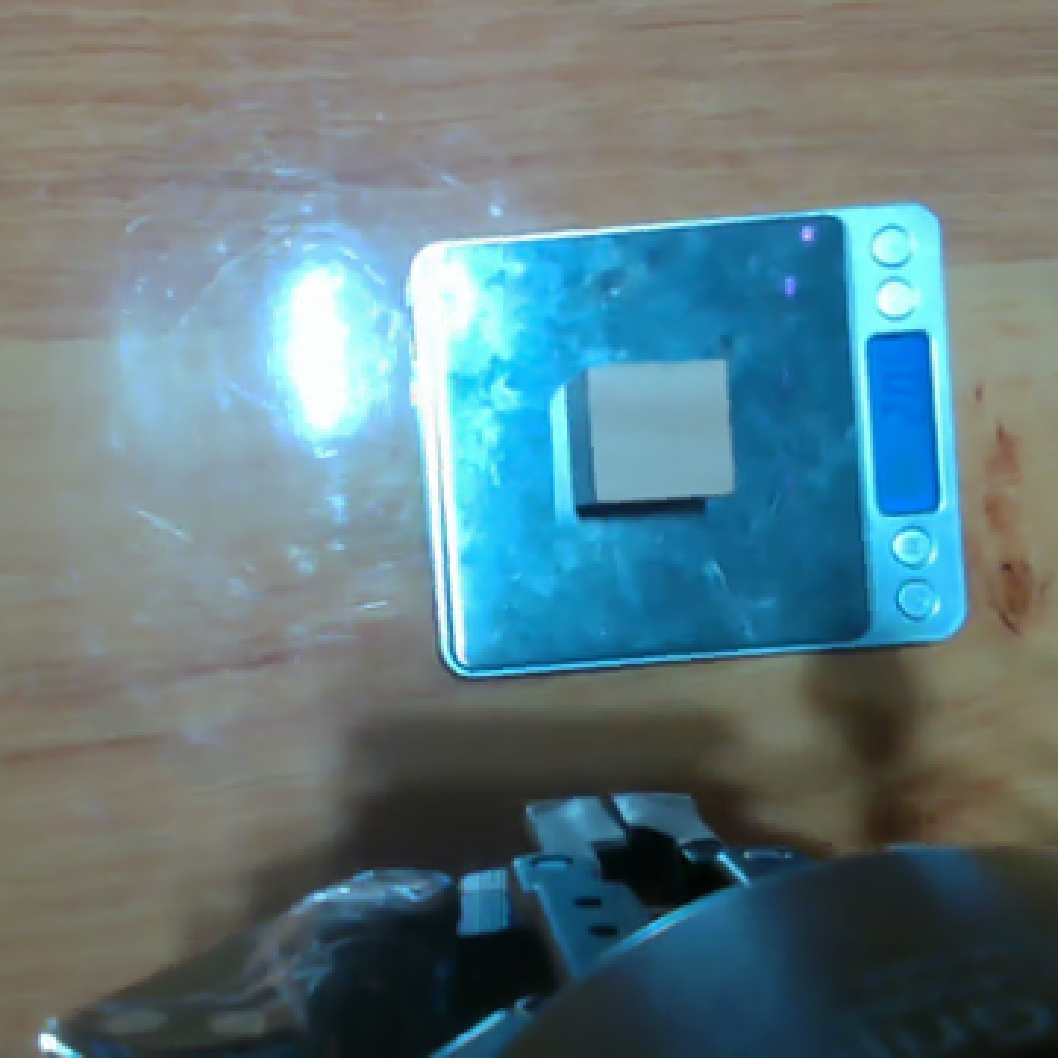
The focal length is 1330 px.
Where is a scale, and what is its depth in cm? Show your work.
Location: (627, 336)
Edge pixels: (428, 460), (949, 420)
Size in the image = sqrt((949 - 428)^2 + (460 - 420)^2) = 523 px
True size ≈ 12.7 cm
Depth = focal length * true size / size in the image = 1330 * 12.7 / 523 = 32.3 cm
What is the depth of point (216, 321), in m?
0.330
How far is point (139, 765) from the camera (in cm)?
32.8
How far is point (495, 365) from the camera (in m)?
0.317
